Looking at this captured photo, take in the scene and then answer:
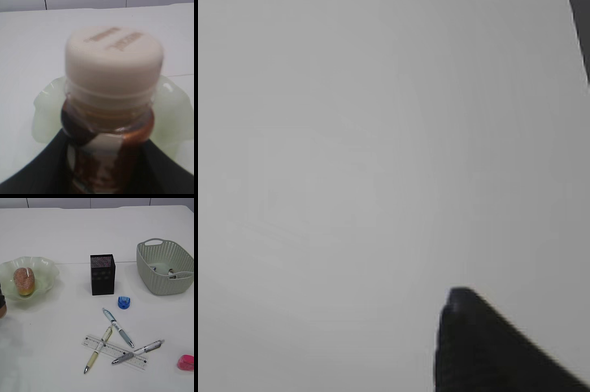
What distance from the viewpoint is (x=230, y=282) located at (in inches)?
15.58

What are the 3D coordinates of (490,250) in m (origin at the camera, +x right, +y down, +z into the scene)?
(0.066, 0.037, 0.452)

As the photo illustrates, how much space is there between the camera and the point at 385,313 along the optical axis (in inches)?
16.52

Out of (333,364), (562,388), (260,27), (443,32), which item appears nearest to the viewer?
(562,388)

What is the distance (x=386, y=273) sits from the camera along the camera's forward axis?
1.399 feet

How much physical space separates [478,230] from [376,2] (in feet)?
0.610

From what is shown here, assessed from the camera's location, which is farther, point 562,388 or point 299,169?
point 299,169

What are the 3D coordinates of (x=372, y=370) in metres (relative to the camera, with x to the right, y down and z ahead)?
(-0.014, 0.110, 0.408)

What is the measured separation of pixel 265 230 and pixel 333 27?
16.1 centimetres

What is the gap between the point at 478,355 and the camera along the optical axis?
10.0 centimetres

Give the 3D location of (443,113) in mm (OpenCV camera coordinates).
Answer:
(36, -60, 470)

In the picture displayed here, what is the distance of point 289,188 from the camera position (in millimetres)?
422

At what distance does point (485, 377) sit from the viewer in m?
0.098

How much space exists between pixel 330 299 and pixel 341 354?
35 millimetres

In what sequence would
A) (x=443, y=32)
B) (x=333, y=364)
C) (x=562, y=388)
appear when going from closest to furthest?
(x=562, y=388)
(x=333, y=364)
(x=443, y=32)

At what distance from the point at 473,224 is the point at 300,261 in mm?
124

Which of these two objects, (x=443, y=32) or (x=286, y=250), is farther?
(x=443, y=32)

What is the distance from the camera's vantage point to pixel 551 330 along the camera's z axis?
45.0 cm

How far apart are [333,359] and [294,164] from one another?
13.0 cm

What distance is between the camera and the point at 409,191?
44.6 centimetres

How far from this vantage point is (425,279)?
0.433 metres

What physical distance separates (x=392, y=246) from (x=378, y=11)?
180 millimetres
